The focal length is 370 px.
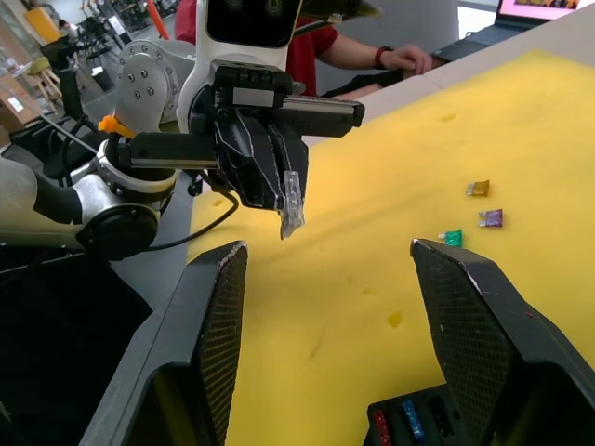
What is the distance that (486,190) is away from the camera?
1.047 feet

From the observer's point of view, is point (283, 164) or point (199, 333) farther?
point (283, 164)

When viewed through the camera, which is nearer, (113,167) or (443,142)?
(113,167)

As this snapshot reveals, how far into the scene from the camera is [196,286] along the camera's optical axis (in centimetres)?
7.0

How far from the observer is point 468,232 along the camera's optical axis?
0.977 ft

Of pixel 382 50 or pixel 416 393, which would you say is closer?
pixel 416 393

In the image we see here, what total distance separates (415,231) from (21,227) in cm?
31.2

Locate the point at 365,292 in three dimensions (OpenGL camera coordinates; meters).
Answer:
(0.053, -0.053, -0.291)

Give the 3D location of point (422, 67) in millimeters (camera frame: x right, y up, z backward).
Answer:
(302, 387, -887)

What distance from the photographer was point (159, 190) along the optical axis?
0.311 meters

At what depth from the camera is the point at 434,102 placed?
474 millimetres

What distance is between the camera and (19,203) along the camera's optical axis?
0.869ft

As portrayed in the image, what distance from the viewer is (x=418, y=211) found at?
0.336m

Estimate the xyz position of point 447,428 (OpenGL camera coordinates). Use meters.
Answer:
(0.074, -0.100, -0.181)

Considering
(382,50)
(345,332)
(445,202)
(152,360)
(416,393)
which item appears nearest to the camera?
(152,360)

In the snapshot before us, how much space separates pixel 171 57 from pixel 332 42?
921mm

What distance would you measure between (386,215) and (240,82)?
0.728ft

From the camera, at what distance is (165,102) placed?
0.749 feet

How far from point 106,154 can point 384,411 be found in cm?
27.0

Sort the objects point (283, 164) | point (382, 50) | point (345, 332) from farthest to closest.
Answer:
1. point (382, 50)
2. point (345, 332)
3. point (283, 164)

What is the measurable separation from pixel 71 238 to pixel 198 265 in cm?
28.1

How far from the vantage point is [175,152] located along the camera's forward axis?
163 mm

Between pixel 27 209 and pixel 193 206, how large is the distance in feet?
0.750
